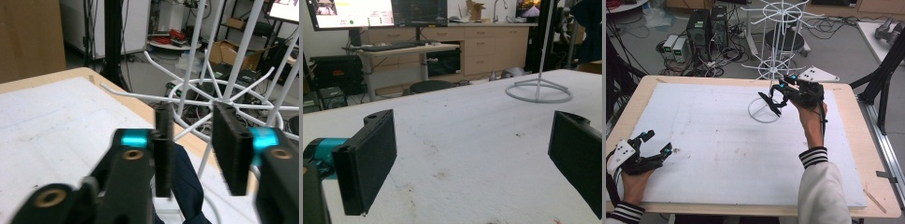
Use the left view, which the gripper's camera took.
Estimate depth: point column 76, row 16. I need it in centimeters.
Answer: 215.9 centimeters
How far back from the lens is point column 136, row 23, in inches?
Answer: 99.1 inches
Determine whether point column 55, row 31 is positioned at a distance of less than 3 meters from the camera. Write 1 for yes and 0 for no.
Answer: 1
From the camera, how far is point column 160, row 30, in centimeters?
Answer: 305.1 centimeters
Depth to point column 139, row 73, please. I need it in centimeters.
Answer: 242.6 centimeters
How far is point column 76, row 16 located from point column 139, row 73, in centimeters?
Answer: 83.6 centimeters
